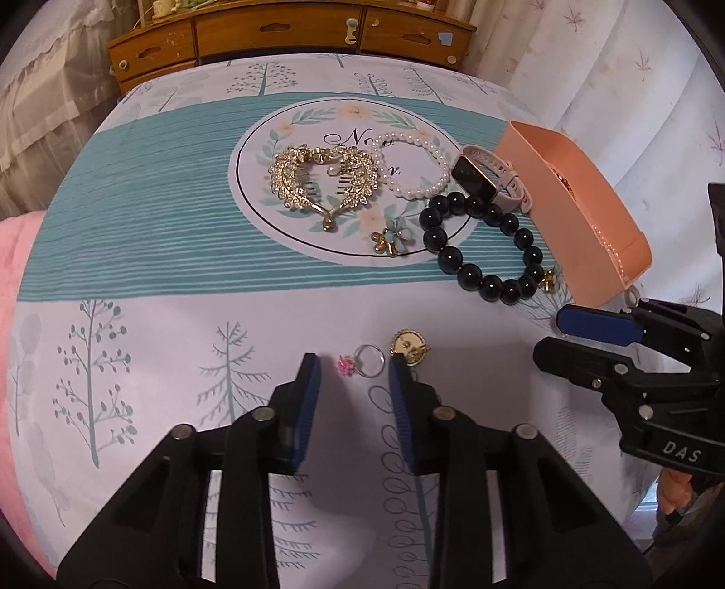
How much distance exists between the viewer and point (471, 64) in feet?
1.992

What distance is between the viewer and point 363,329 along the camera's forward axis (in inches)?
5.56

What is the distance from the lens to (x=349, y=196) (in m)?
0.170

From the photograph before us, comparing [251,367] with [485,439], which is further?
[251,367]

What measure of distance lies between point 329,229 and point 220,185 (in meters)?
0.088

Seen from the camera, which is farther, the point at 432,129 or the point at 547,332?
the point at 432,129

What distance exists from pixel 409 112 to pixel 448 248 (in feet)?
0.603

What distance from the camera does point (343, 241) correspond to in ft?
0.535

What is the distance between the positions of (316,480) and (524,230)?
0.204 m

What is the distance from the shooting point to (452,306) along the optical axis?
0.153 meters

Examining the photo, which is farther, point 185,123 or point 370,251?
point 185,123

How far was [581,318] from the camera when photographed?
4.94 inches

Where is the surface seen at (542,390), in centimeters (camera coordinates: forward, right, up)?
(13.6, 11.6, -6.6)

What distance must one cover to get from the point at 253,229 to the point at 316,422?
0.115 m

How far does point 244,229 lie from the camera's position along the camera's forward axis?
0.158 meters

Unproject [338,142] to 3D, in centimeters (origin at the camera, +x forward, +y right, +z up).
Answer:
(20.5, -1.4, 11.6)

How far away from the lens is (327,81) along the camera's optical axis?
0.857 feet

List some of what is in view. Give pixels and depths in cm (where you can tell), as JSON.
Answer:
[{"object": "pink stone", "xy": [368, 359], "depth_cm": 13.5}, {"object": "pink-strapped watch", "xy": [476, 177], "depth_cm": 18.3}, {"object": "pearl bracelet", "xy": [421, 193]}, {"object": "pink blanket", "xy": [14, 253]}, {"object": "round gold pendant", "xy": [408, 346], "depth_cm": 13.6}, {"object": "flower earring", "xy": [394, 236], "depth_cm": 15.7}]
